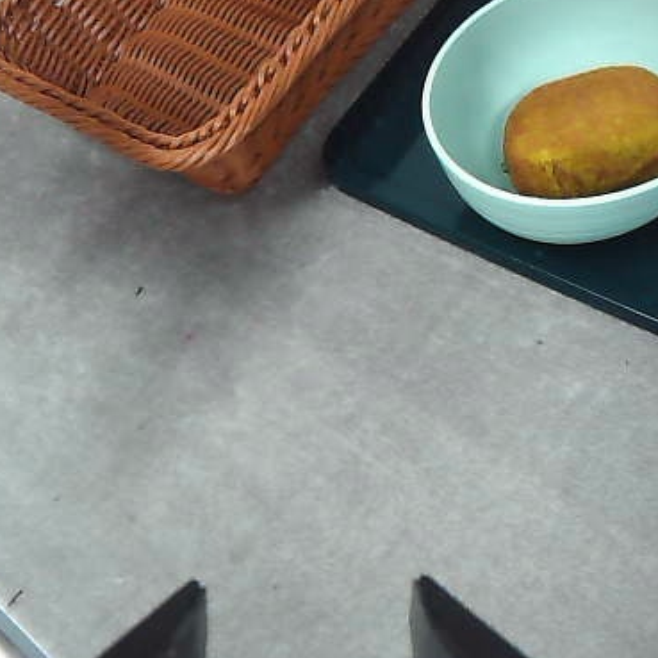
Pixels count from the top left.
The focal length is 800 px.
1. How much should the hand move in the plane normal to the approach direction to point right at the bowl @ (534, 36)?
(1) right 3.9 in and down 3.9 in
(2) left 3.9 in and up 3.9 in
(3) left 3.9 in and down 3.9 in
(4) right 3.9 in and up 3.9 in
4
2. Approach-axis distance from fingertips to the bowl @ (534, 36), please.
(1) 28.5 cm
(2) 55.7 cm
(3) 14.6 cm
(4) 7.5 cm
1
